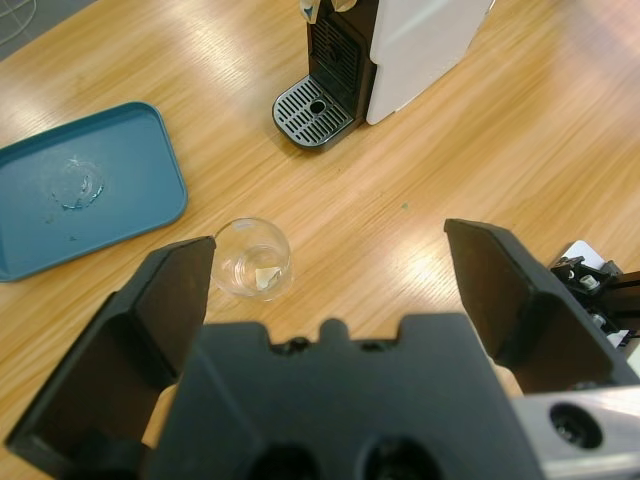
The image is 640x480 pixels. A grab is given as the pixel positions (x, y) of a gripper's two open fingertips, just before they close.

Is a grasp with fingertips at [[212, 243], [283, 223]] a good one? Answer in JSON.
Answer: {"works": true}

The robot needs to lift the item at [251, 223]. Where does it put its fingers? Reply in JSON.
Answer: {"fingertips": [[254, 239], [258, 207]]}

